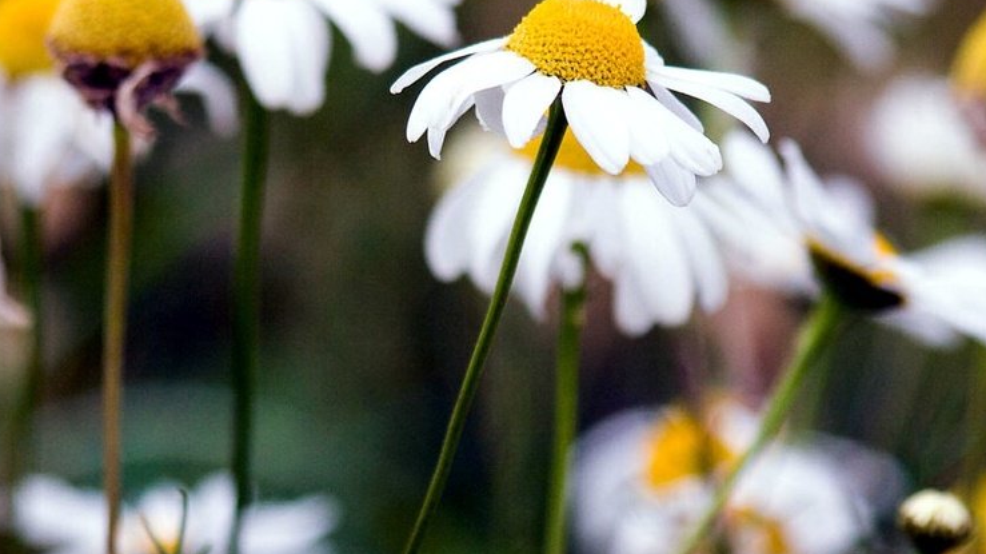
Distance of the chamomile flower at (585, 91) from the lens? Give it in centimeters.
23.5 centimeters
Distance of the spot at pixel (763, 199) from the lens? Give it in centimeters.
28.6 centimeters
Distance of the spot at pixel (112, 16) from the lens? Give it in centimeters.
25.0 centimeters
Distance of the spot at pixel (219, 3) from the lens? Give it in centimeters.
27.7 centimeters
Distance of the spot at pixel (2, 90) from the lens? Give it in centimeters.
30.0 centimeters
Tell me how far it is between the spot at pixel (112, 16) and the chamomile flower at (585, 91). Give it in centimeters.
4.3 centimeters
